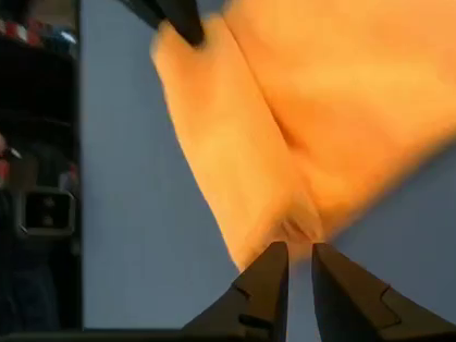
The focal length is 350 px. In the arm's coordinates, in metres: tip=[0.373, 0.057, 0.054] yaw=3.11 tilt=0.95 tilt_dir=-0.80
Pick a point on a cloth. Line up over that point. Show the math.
Cloth: at (329, 88)
Where the gripper would land: (378, 264)
Error right in the picture ≈ -0.011 m
Error up in the picture ≈ 0.080 m
Picture right, in the arm's axes = (cos(yaw), sin(yaw)) = (cos(3.11), sin(3.11)) = (-1.000, 0.032)
Picture up, in the arm's axes = (-sin(yaw), cos(yaw)) = (-0.032, -1.000)
Move = error right * picture right + error up * picture up = -0.011 * (-1.000, 0.032) + 0.080 * (-0.032, -1.000) = (0.008, -0.080) m
Goal = tip + move = (0.373, 0.057) + (0.008, -0.080) = (0.381, -0.023) m
Length of the move = sqrt(0.008^2 + (-0.080)^2) = 0.080 m
Lined up before moving (within 0.02 m)? 0.080 >= 0.02, so no
